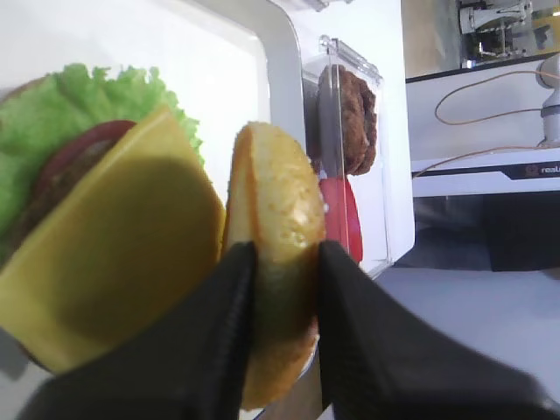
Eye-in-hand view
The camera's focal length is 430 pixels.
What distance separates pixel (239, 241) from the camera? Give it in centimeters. About 12 cm
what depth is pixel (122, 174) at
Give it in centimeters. About 14 cm
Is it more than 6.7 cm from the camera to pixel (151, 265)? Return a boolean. True
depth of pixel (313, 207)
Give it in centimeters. About 12 cm
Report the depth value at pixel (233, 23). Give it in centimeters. About 28 cm
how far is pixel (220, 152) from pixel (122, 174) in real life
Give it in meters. About 0.13 m
